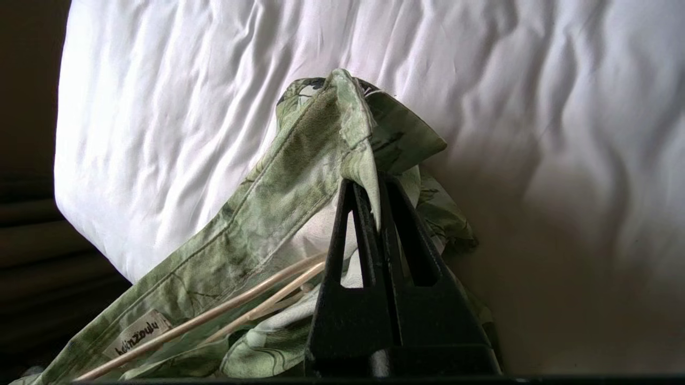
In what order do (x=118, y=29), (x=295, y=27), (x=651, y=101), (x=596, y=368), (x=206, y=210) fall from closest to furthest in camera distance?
(x=651, y=101) < (x=596, y=368) < (x=295, y=27) < (x=206, y=210) < (x=118, y=29)

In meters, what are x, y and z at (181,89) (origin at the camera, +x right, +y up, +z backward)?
(-0.195, 0.126, -0.414)

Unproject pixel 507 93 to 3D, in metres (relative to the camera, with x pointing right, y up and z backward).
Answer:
(0.121, 0.075, -0.255)

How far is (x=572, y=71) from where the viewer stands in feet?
0.770

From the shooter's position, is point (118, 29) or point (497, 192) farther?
point (118, 29)

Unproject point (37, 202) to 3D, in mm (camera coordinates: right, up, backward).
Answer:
(-978, -25, -1095)

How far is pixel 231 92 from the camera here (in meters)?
0.379

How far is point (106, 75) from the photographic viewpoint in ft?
1.571

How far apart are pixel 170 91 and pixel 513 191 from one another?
0.398 m

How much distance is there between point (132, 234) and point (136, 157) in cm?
10.9

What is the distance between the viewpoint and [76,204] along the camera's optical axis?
55.2cm

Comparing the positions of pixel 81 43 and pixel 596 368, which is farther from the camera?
pixel 81 43

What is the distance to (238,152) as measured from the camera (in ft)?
1.247

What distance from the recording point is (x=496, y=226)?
26.1 centimetres

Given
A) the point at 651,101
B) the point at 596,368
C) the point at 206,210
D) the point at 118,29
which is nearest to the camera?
the point at 651,101

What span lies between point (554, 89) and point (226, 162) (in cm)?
32.0

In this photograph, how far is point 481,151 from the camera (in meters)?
0.262

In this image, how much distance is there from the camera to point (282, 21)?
349 millimetres

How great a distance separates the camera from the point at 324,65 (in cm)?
33.3

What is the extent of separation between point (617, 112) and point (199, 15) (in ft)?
1.353

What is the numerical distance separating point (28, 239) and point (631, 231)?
1.444 metres

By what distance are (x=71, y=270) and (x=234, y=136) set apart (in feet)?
3.686

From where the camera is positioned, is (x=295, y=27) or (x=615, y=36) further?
(x=295, y=27)
